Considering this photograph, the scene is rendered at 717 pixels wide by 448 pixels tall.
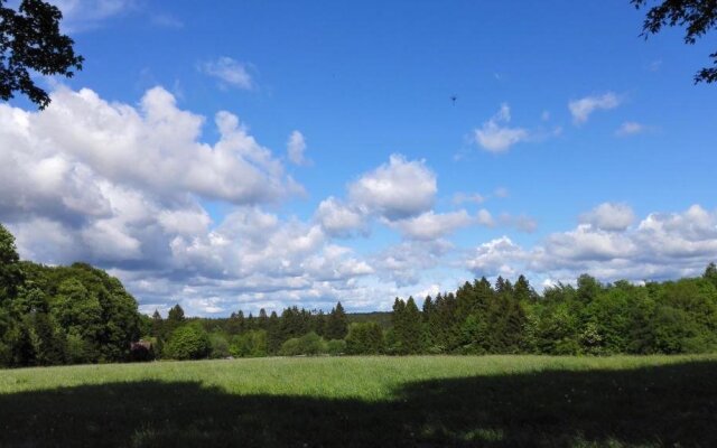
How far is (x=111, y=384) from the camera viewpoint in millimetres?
23094

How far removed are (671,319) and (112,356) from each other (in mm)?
78551

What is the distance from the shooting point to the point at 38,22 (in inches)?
450

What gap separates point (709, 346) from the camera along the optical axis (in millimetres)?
75188

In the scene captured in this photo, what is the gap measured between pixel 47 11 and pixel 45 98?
1779mm

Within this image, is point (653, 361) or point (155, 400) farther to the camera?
point (653, 361)

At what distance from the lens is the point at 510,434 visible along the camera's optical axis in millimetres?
10102

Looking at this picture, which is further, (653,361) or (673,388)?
(653,361)

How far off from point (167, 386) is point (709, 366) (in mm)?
19572

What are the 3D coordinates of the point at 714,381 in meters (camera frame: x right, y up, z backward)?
(9.59, -4.24, -15.03)

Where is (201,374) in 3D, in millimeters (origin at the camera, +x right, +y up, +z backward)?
(-7735, -7405, -27406)

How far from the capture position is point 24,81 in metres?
11.8

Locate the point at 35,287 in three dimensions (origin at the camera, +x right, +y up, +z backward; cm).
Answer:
(-4021, -787, -6938)

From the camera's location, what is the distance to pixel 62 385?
2330cm

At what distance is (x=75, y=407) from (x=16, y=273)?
31.9m

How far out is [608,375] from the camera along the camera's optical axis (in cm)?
1892

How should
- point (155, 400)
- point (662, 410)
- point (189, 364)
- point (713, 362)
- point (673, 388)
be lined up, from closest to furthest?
point (662, 410)
point (673, 388)
point (155, 400)
point (713, 362)
point (189, 364)

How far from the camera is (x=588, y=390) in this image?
1523 centimetres

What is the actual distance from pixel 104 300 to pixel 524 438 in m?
78.4

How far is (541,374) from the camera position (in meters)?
20.3

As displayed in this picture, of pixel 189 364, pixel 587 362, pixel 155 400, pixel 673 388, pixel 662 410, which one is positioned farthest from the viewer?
pixel 189 364

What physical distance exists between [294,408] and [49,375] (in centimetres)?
2184

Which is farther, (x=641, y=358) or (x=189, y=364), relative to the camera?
(x=189, y=364)
